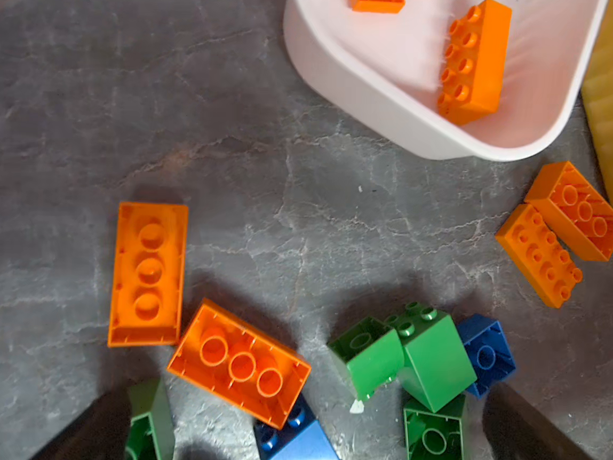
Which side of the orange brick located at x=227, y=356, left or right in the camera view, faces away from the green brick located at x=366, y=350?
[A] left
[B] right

[A] left

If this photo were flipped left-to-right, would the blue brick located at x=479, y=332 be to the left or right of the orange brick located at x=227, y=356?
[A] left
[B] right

[A] left

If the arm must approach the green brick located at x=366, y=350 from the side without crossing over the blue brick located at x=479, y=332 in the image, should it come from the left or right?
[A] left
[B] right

[A] left

